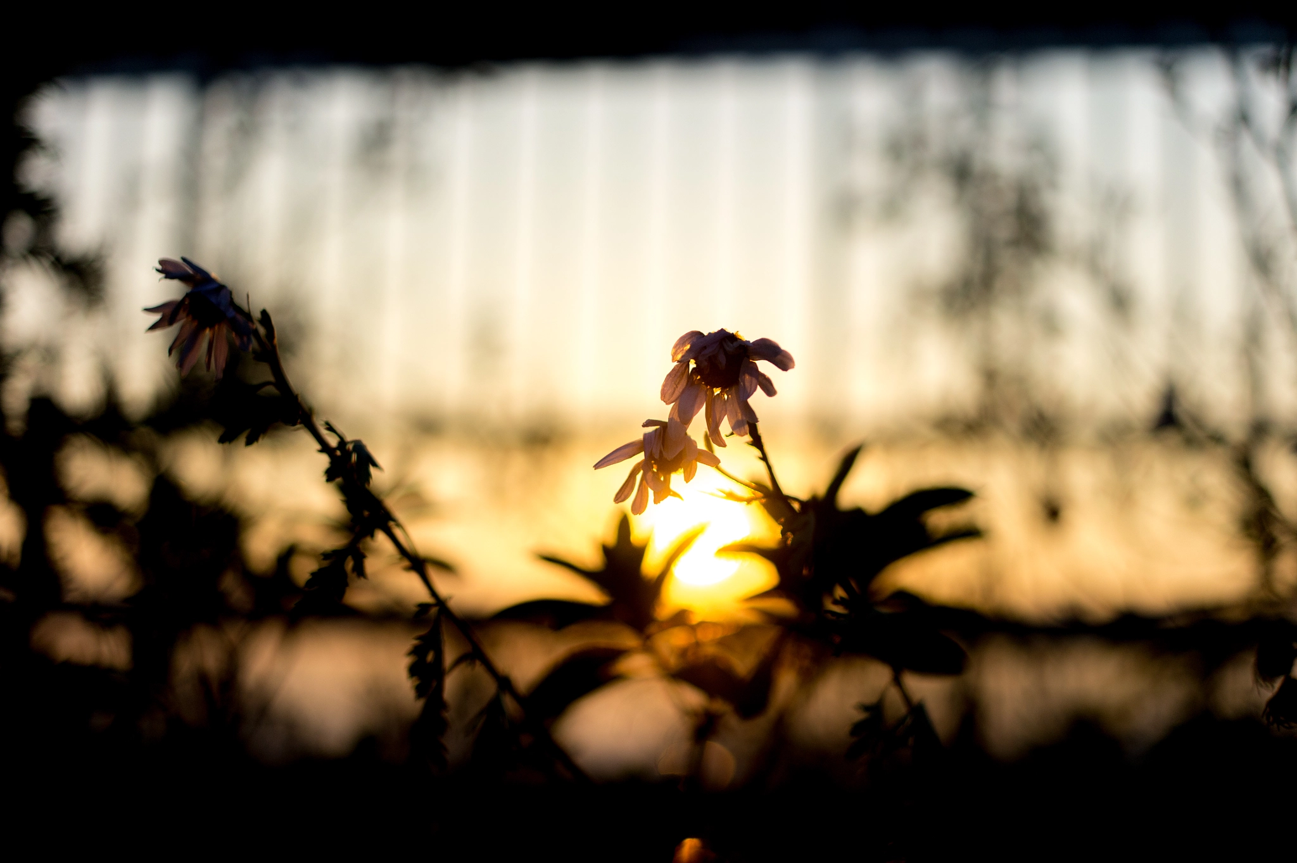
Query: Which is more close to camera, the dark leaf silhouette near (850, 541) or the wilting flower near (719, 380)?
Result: the wilting flower
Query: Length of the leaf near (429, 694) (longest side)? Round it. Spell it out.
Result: five centimetres
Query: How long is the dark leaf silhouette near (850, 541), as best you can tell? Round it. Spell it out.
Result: nine centimetres
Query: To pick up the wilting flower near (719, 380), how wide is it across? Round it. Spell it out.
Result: four centimetres
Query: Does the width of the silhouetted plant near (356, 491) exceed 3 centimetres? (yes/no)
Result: yes
